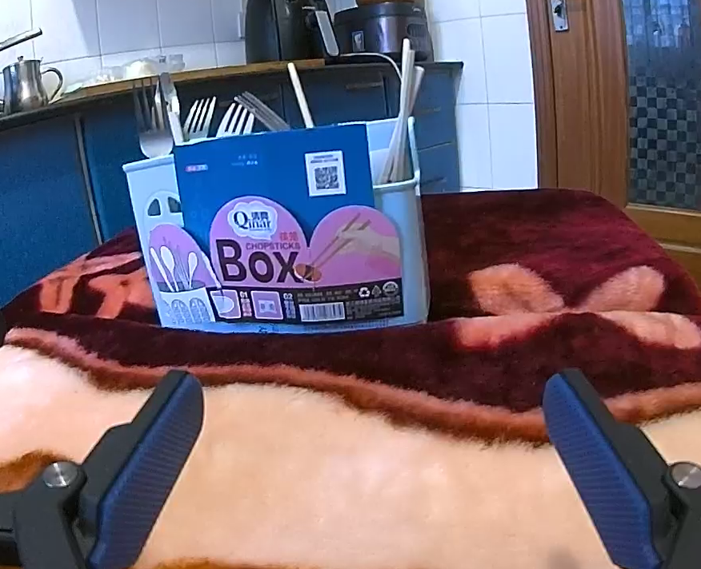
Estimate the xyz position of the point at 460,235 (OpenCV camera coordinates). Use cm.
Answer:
(9.7, -4.3, 42.7)

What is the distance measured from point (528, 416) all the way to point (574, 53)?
56.42 inches

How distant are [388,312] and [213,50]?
4.670 feet

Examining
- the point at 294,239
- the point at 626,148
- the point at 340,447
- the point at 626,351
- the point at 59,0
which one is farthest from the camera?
the point at 626,148

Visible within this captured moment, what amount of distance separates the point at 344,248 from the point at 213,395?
0.352 feet

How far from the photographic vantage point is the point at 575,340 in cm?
24.1

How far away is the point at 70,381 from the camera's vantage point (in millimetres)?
259

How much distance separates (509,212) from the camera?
47.4 centimetres

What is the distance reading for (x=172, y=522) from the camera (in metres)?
0.16

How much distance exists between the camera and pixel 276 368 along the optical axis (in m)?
0.26

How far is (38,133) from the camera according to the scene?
65.4 cm

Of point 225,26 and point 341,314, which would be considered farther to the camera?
point 225,26

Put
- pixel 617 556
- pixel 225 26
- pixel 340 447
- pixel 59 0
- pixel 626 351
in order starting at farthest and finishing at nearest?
1. pixel 225 26
2. pixel 59 0
3. pixel 626 351
4. pixel 340 447
5. pixel 617 556

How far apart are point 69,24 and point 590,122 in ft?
5.09

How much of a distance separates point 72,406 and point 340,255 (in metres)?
0.18

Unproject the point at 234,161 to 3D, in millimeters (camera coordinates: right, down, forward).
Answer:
(-67, -69, 270)

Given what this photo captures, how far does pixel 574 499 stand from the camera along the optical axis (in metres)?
0.15

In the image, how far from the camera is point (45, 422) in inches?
8.80

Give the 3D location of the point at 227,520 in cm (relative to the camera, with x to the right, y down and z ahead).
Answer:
(-4.6, 8.8, 16.4)

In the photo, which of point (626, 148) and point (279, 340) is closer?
point (279, 340)

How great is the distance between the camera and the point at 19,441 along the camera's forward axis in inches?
8.13

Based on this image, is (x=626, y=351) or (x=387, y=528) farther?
(x=626, y=351)

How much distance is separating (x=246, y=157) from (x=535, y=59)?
4.600 ft
